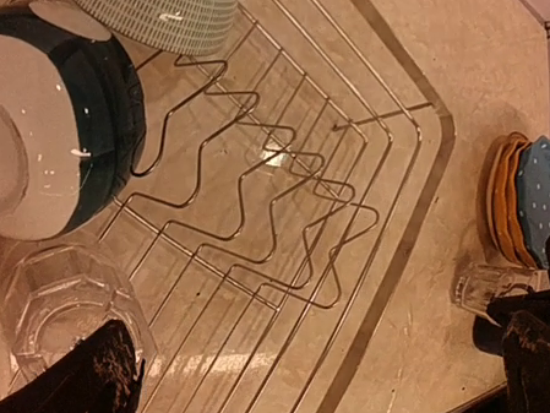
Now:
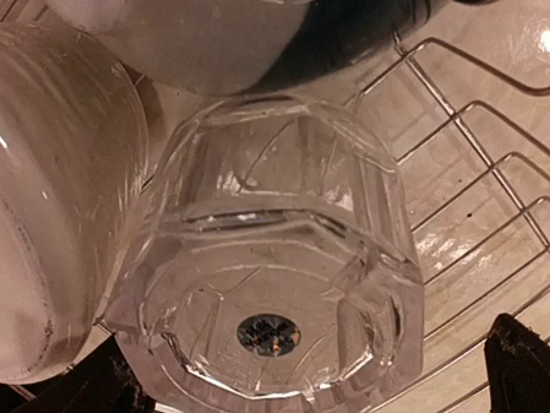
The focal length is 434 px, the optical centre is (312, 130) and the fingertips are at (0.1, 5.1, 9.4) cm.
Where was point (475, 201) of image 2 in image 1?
[198, 283]
